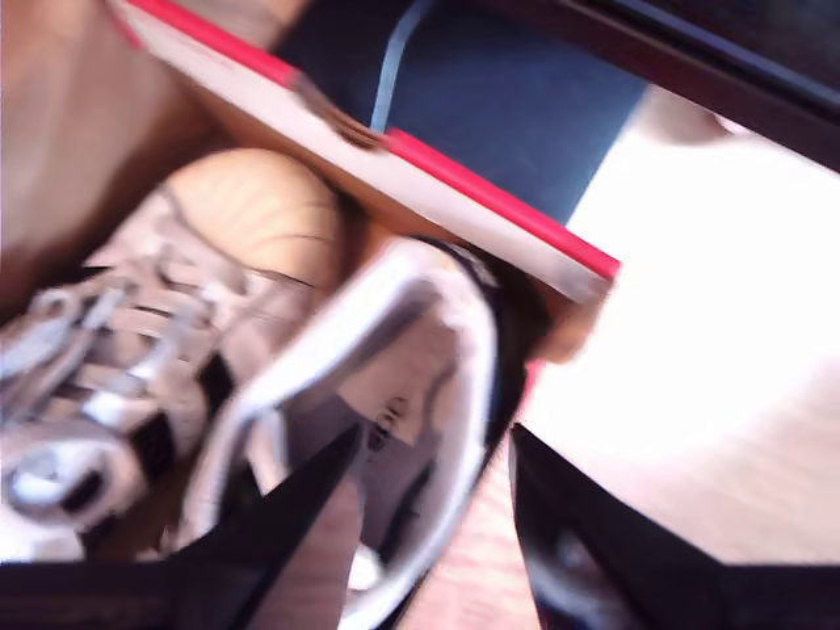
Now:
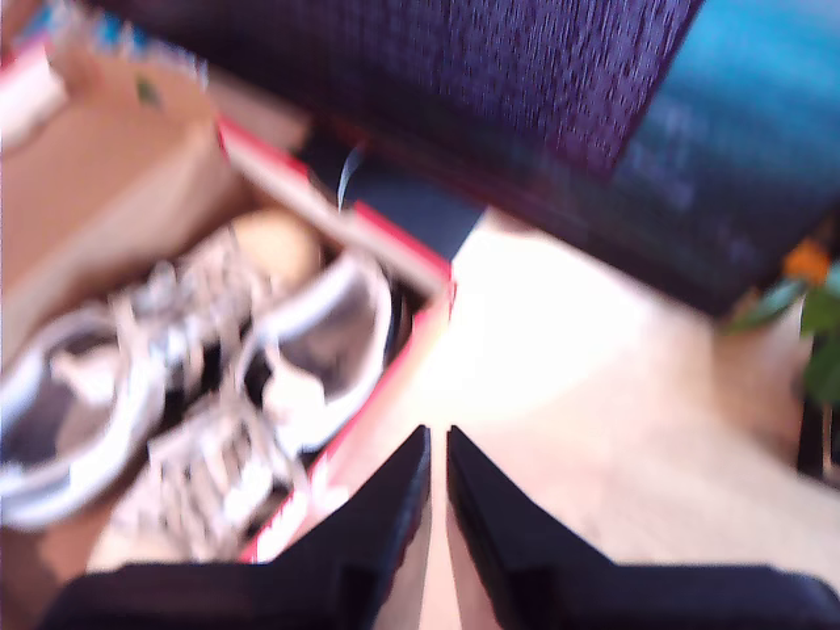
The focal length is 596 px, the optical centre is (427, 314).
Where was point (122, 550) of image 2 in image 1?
out of view
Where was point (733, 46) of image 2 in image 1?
out of view
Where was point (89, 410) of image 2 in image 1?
out of view
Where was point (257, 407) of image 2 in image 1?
hidden
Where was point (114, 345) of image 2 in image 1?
out of view
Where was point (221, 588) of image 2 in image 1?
on the gripper
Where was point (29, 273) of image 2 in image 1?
out of view
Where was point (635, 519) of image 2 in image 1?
out of view
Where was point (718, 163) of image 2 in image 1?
out of view
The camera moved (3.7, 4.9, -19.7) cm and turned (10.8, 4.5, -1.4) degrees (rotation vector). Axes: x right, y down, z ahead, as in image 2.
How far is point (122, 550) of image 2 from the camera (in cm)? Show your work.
Match in image 1: out of view, so can't triangulate
Depth by eye ≈ 36.4 cm
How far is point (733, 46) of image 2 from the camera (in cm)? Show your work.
Match in image 1: out of view, so can't triangulate
Depth by eye ≈ 25.3 cm
